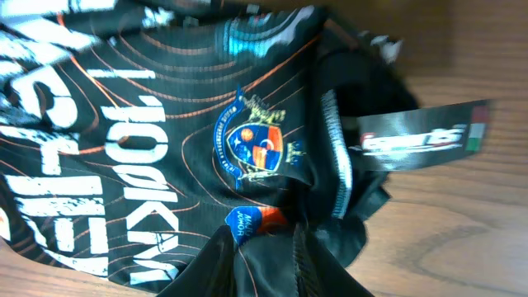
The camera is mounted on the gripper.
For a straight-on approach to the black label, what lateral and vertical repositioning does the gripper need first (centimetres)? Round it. right: 6 centimeters, up: 3 centimeters
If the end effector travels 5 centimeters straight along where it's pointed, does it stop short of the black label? no
